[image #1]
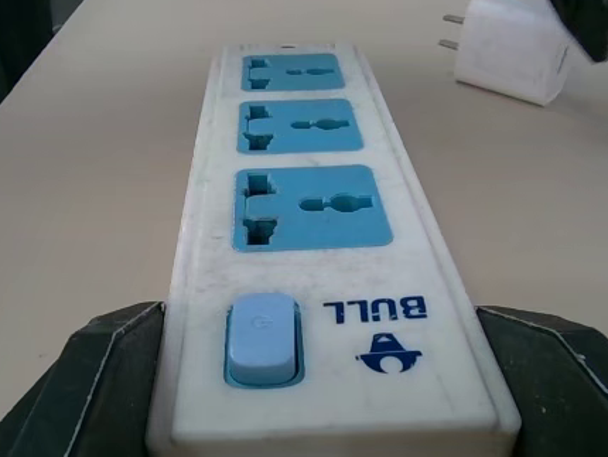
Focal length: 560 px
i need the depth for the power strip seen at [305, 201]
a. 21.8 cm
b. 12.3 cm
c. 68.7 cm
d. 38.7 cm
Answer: b
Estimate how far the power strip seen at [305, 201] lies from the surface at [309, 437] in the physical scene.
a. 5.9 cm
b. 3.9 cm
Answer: a
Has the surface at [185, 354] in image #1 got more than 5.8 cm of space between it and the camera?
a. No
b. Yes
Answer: b
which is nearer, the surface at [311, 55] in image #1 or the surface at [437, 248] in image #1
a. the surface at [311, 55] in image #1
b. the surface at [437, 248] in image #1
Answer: b
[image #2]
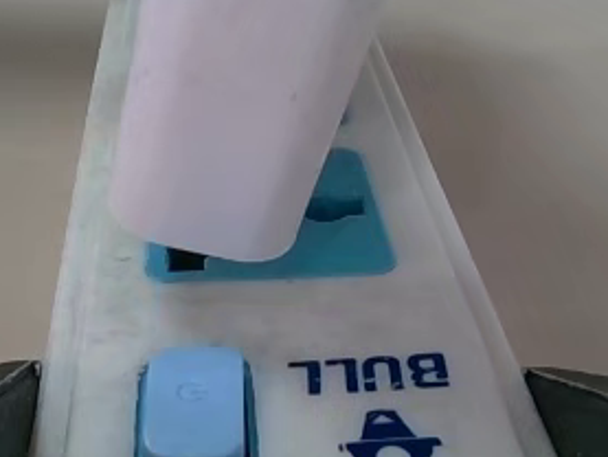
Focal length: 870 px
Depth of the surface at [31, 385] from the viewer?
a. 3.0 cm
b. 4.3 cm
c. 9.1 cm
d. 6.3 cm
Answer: c
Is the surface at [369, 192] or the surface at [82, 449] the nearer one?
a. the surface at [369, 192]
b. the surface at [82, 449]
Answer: b
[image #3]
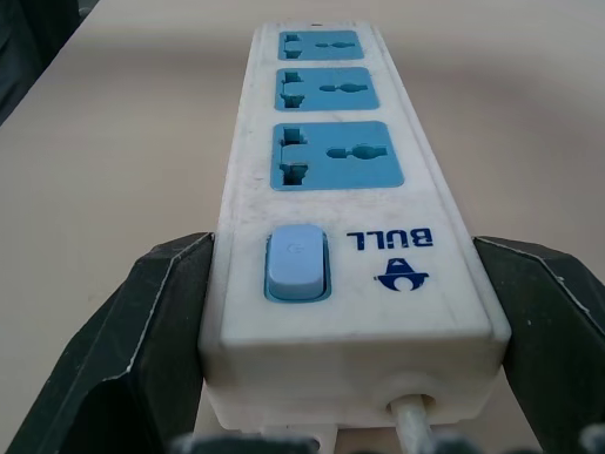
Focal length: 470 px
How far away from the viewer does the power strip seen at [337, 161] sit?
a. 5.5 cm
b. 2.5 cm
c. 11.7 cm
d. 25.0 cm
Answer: c
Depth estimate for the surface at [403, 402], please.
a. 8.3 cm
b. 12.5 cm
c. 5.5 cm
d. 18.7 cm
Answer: a
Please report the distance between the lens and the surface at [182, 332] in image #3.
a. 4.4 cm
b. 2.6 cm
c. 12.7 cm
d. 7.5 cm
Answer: d
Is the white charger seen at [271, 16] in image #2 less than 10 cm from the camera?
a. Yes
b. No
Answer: a
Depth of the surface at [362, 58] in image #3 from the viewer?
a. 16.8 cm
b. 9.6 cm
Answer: a
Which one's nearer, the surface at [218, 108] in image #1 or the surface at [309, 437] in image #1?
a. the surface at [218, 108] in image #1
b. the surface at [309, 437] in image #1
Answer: b
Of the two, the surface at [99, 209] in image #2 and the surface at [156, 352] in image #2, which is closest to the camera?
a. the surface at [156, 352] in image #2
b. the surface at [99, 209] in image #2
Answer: a
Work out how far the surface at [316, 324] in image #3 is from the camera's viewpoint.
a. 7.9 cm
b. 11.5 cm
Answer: a
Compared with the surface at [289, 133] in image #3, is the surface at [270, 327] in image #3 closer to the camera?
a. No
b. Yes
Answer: b
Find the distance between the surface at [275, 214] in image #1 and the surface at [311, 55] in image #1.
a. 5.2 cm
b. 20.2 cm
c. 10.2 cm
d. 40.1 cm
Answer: c
